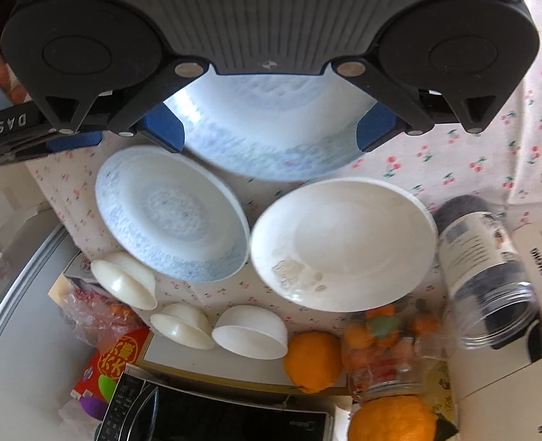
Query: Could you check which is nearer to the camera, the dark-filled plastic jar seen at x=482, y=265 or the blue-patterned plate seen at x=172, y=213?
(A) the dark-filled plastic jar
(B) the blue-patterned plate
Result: A
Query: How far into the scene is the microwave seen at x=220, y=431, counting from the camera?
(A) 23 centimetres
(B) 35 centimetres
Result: B
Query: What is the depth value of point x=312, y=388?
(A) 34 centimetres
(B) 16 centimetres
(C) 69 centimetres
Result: A
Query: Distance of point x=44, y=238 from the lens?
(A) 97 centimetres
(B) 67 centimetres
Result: B
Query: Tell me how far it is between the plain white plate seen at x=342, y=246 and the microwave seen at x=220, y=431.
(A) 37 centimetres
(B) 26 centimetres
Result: A
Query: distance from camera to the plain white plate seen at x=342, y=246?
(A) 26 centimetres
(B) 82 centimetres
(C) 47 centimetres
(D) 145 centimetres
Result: A
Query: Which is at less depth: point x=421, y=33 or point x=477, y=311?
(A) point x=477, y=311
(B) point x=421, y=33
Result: B
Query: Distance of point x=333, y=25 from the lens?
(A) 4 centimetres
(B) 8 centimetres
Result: A
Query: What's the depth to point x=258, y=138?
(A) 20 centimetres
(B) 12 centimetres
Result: A
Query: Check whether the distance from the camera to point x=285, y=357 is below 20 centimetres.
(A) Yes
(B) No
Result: B
